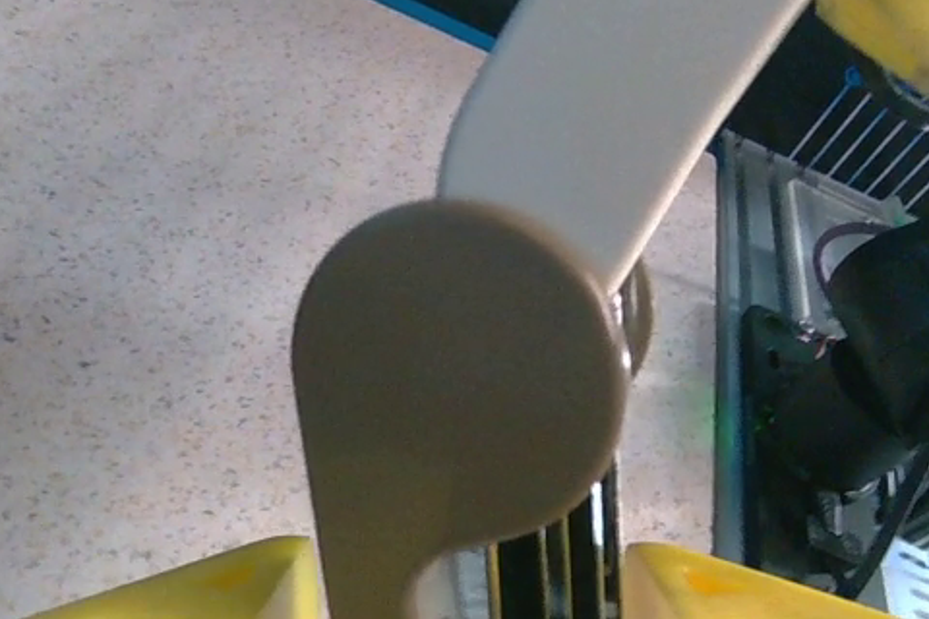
Q1. Before approaching the stapler near (457, 364), how far must I move horizontally and vertically to be lined up?
A1. Left: 0.1 cm, up: 4.4 cm.

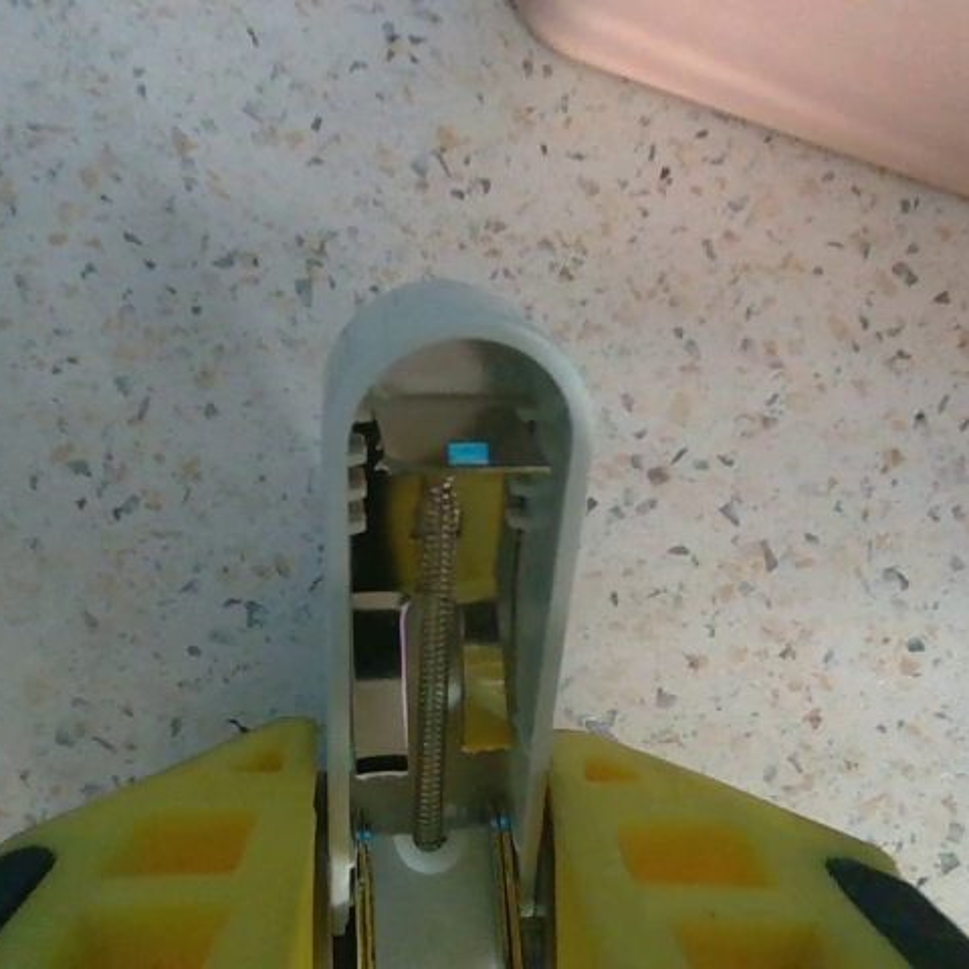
Q2. Before approaching the stapler near (455, 586), how far must I move horizontally and vertically to be lined up?
A2. Right: 0.2 cm, up: 2.8 cm.

